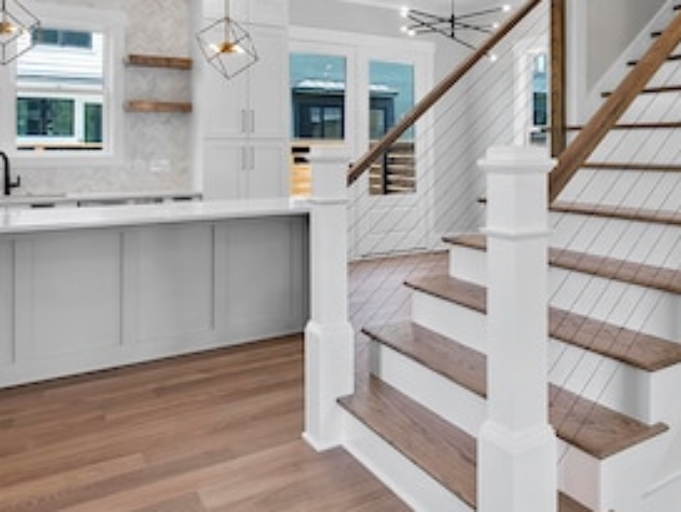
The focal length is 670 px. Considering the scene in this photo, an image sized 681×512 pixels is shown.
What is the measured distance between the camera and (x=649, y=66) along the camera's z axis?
5.96ft

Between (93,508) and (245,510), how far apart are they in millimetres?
529

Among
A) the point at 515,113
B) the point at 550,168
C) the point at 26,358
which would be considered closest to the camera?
the point at 550,168

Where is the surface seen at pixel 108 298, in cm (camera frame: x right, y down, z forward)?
(-123, 19, 415)

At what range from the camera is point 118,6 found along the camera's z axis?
620 centimetres

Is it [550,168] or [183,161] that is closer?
[550,168]

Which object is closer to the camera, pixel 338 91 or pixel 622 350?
pixel 622 350

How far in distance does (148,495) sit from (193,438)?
1.51ft

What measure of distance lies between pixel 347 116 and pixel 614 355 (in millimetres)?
5711

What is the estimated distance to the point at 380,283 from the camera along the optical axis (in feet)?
19.4

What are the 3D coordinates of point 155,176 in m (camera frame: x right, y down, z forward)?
(-1.63, -0.79, 6.59)

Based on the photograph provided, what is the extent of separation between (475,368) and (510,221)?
0.97 m

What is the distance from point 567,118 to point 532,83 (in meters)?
4.24

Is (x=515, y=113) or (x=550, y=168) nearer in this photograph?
(x=550, y=168)

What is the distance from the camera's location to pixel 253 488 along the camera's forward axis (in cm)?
270

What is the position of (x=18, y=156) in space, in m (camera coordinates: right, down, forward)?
(-2.57, -0.89, 6.12)

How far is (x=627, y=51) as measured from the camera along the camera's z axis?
3.56 m

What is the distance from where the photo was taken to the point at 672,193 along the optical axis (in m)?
2.64

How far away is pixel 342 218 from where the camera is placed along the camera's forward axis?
2843 millimetres

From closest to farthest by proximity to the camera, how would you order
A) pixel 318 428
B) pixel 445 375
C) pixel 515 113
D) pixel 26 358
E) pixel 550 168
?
1. pixel 550 168
2. pixel 445 375
3. pixel 318 428
4. pixel 26 358
5. pixel 515 113

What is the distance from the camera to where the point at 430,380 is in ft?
8.91

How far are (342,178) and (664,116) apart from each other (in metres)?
1.71

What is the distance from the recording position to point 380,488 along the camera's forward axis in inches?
102
